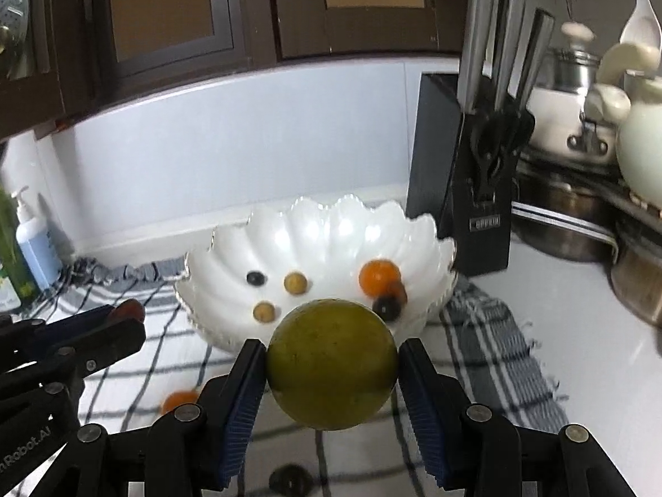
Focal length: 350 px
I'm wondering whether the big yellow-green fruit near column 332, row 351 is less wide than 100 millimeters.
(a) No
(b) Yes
b
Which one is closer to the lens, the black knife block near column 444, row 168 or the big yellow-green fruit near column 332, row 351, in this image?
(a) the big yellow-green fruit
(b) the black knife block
a
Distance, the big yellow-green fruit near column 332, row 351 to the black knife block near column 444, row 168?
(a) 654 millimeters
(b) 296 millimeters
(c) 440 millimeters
b
